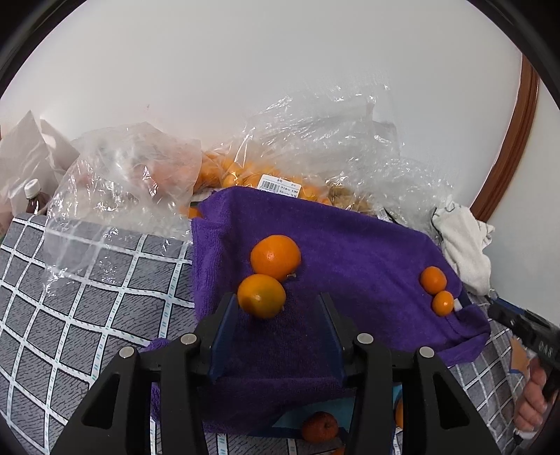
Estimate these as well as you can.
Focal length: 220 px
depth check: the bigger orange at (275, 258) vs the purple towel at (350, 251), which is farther purple towel
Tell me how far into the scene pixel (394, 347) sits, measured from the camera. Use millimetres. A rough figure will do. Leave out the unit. 165
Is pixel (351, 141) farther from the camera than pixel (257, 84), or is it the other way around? pixel (351, 141)
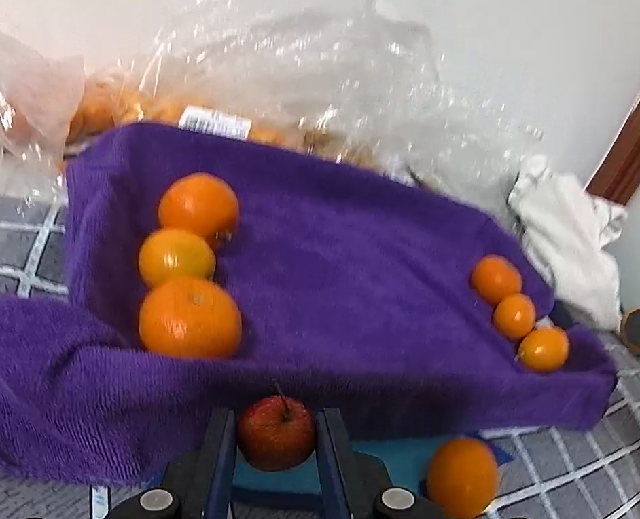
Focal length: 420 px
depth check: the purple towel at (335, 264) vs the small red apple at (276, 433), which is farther purple towel
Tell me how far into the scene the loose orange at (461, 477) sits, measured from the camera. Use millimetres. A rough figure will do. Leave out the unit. 145
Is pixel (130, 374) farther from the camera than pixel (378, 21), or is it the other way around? pixel (378, 21)
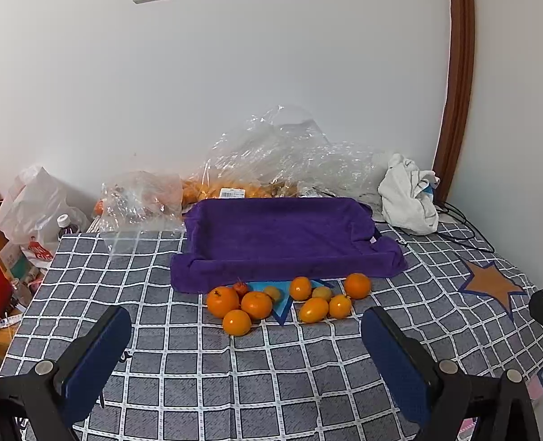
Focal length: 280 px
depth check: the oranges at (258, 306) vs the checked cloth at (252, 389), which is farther oranges
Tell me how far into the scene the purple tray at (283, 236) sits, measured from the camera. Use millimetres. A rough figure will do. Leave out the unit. 517
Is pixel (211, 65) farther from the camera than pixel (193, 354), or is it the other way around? pixel (211, 65)
